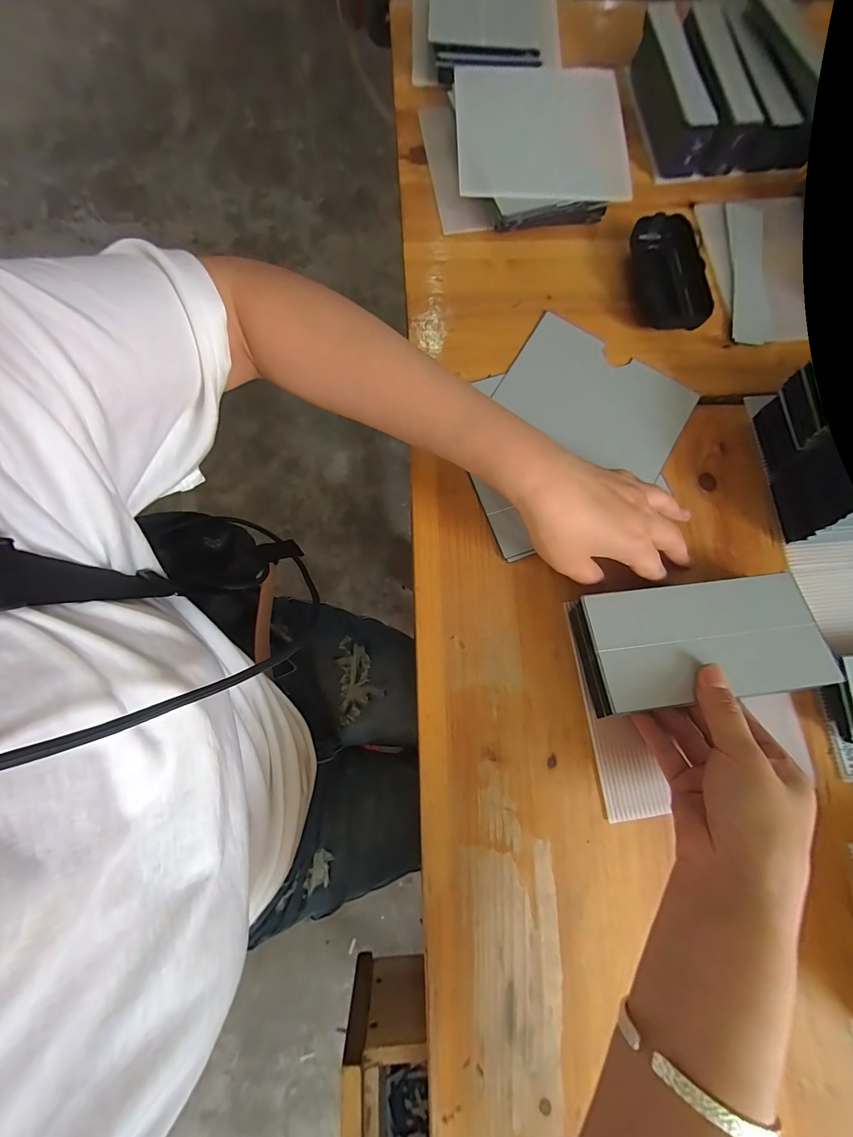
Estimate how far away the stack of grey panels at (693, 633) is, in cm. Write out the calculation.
Opposite edges: (580, 659), (817, 626)
Real size ≈ 17.1 cm
Size in pixels = sqrt((817 - 580)^2 + (659 - 626)^2) = 239 px
Focal length ≈ 400 px
Distance from the camera = focal length * real size / size in pixels = 400 * 17.1 / 239 = 28.6 cm
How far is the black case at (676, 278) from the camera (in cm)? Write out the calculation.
Opposite edges: (658, 212), (684, 330)
Real size ≈ 11.1 cm
Size in pixels = sqrt((684 - 658)^2 + (330 - 212)^2) = 121 px
Distance from the camera = focal length * real size / size in pixels = 400 * 11.1 / 121 = 36.7 cm
